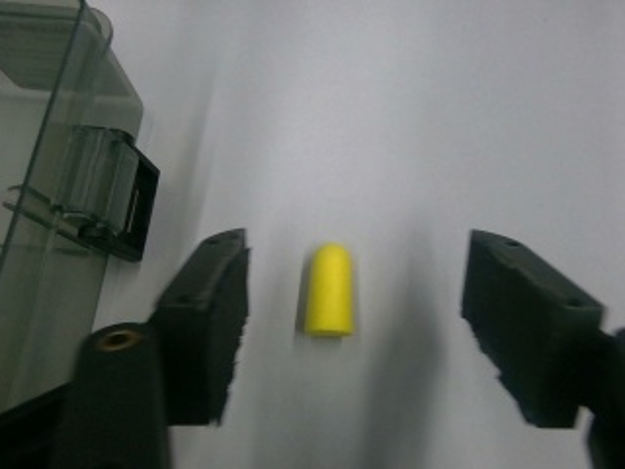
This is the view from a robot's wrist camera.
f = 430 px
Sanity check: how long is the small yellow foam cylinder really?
Maybe 2.3 centimetres.
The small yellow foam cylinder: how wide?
Maybe 1.2 centimetres.
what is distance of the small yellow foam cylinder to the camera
About 10.8 centimetres.
